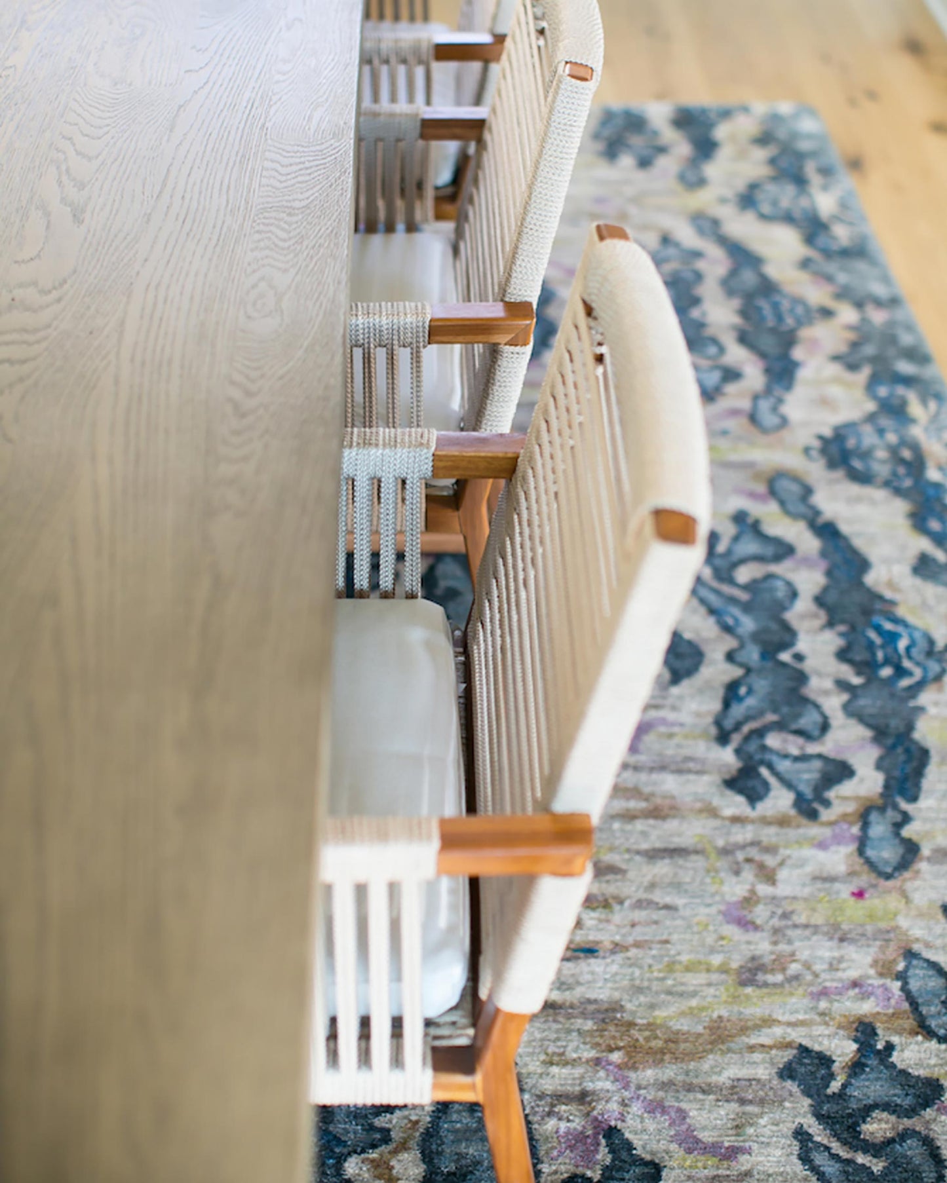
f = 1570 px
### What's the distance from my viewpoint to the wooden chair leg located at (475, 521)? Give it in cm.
It's about 193.7 centimetres away.

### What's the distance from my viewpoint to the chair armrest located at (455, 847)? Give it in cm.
It's about 132.2 centimetres away.

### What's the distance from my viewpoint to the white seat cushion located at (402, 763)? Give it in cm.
It's about 156.7 centimetres away.

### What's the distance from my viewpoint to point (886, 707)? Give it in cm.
It's about 228.0 centimetres away.

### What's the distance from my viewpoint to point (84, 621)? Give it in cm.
It's about 131.1 centimetres away.

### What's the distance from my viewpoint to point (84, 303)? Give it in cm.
It's about 157.6 centimetres away.

